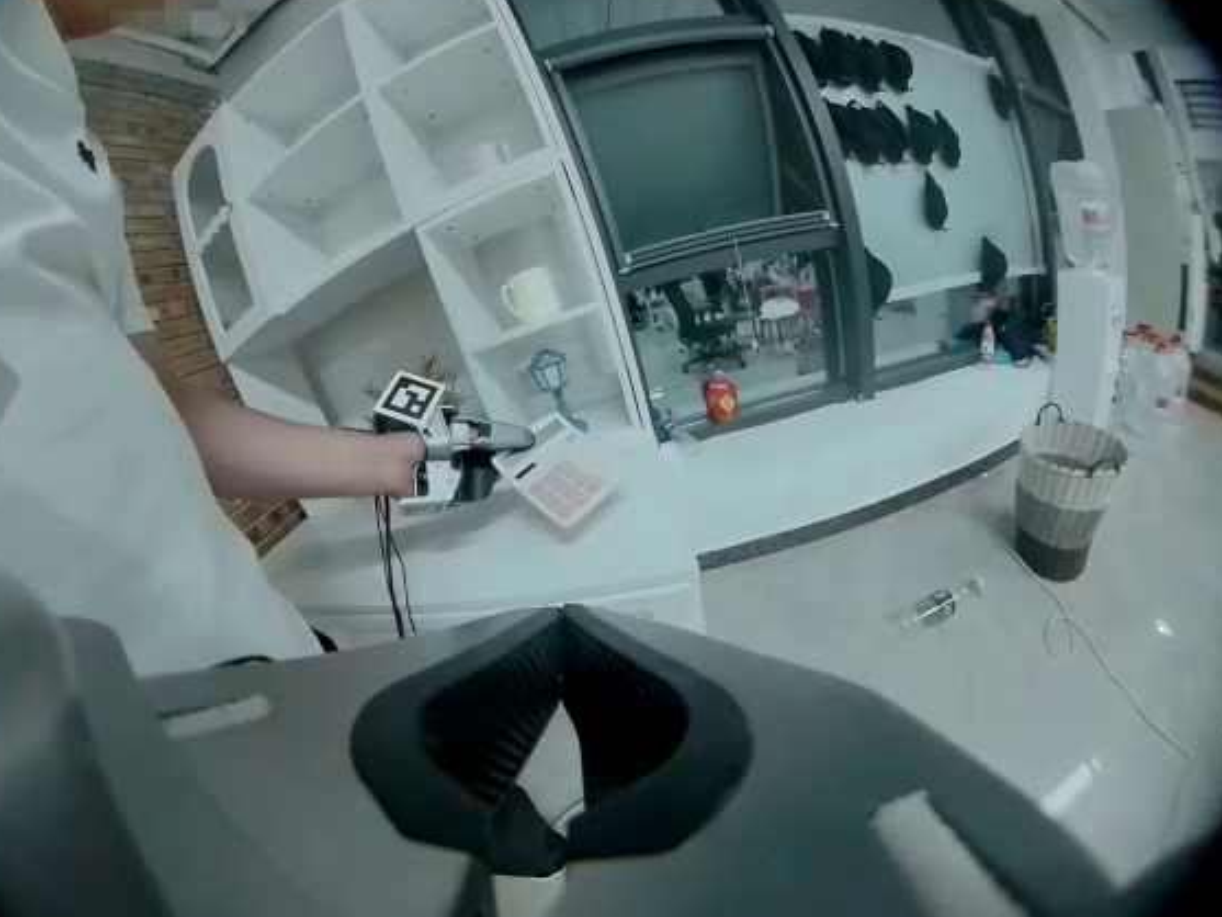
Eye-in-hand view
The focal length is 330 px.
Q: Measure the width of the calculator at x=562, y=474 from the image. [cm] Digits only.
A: 11.2
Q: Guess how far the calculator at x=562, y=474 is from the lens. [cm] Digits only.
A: 40.2
